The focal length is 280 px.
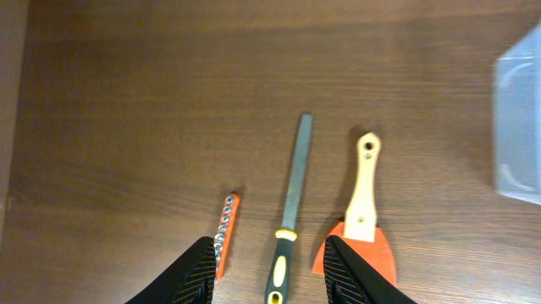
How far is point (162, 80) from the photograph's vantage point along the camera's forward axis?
0.419m

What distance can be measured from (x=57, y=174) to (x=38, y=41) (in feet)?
0.786

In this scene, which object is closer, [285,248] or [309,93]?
[285,248]

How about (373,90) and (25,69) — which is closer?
(373,90)

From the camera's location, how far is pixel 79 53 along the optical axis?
0.458 metres

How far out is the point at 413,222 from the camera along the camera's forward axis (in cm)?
32.9

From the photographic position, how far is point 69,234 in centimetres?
43.0

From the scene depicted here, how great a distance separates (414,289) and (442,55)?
287mm

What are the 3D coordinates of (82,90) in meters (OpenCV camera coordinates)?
(-0.309, -0.102, 0.450)

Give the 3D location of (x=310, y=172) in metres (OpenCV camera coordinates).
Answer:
(0.052, 0.027, 0.360)

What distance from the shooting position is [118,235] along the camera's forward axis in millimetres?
411

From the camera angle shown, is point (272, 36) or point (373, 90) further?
point (272, 36)

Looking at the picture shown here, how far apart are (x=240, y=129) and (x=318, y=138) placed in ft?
0.359

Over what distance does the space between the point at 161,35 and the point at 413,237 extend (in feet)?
1.494

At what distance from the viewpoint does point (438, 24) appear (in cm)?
34.3

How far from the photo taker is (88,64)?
1.481 ft

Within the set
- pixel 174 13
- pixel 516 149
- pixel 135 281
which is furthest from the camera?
pixel 174 13

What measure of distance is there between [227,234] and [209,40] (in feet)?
0.920

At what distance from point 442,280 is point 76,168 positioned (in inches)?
21.27

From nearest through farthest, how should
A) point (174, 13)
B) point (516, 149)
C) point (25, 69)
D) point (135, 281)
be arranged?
point (516, 149)
point (135, 281)
point (174, 13)
point (25, 69)

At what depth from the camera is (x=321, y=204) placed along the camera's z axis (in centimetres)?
35.3

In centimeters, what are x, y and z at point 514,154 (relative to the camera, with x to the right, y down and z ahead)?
(28.2, 0.3, 31.3)

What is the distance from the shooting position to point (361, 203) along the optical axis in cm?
32.8
